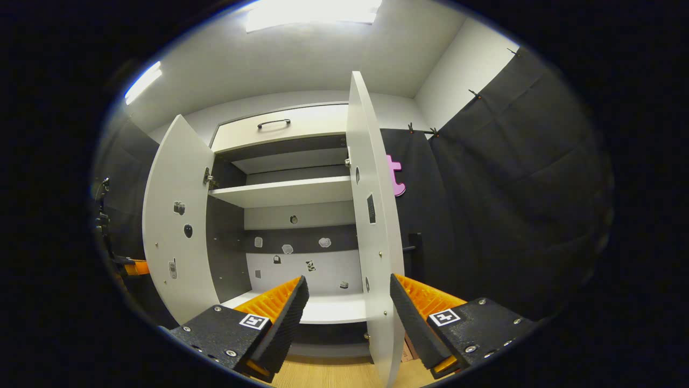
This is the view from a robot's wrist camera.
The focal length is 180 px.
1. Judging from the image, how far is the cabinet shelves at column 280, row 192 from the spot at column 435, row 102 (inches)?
83.6in
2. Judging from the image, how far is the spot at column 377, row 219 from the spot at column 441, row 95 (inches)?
83.8in
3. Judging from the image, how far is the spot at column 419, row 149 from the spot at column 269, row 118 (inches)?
40.0in
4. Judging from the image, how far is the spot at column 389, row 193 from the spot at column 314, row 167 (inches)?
24.6in
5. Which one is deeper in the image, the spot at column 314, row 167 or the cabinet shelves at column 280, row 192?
the spot at column 314, row 167
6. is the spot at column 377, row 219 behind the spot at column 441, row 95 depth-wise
no
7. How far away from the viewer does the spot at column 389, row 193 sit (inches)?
7.3in
